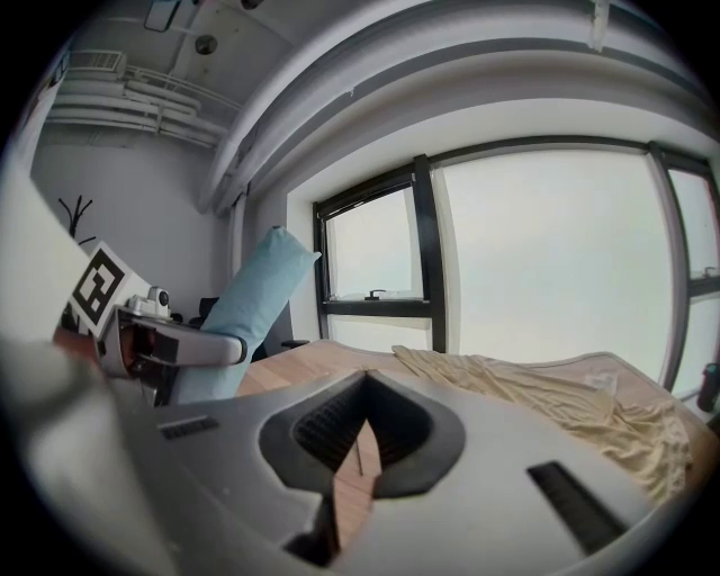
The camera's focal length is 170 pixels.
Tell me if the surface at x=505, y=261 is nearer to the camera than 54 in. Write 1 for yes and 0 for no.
1
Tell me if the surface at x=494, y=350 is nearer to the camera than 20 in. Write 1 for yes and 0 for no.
0
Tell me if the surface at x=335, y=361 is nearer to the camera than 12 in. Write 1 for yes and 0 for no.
0
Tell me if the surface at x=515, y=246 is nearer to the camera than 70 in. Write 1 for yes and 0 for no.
1
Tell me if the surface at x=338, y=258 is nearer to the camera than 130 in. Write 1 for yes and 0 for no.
1
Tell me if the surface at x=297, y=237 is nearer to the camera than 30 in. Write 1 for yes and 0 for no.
0
